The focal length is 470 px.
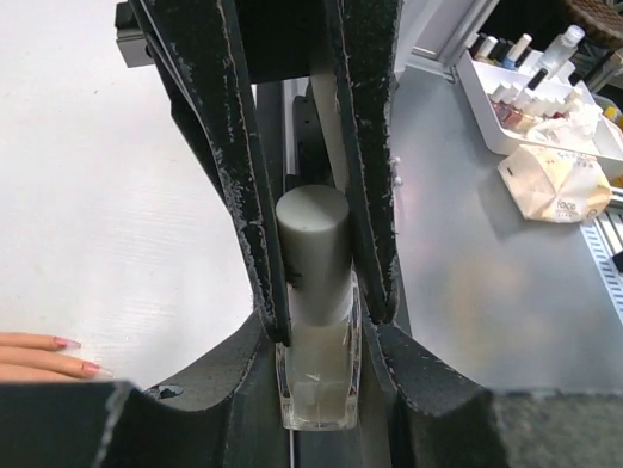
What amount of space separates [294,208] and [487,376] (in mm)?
469

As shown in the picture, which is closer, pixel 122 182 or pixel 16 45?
pixel 122 182

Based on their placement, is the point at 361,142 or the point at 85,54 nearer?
the point at 361,142

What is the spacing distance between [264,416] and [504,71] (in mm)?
841

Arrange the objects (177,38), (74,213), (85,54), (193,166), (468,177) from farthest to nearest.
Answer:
(468,177)
(85,54)
(193,166)
(74,213)
(177,38)

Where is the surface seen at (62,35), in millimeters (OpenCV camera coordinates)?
(-287, -229, 551)

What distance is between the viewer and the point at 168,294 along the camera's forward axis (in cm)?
42.6

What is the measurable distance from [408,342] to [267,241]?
0.132 feet

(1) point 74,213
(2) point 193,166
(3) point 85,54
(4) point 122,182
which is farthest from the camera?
(3) point 85,54

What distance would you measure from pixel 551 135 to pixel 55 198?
0.71 m

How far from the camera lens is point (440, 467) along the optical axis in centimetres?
5.1

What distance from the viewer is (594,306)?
61.3 cm

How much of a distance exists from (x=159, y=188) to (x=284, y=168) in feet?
0.49

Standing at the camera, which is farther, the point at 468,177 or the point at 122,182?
the point at 468,177

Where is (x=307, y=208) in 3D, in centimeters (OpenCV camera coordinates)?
(-0.1, -0.5, 9.4)

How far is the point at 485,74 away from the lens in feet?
2.57

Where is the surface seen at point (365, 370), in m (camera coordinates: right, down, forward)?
(0.012, 0.031, 0.105)

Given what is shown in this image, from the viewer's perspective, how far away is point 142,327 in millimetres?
402

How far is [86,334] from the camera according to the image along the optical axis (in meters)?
0.38

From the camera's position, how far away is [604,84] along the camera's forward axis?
236.4 centimetres

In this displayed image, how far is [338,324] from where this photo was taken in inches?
4.32

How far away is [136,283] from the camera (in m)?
0.42

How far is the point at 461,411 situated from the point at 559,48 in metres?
0.94
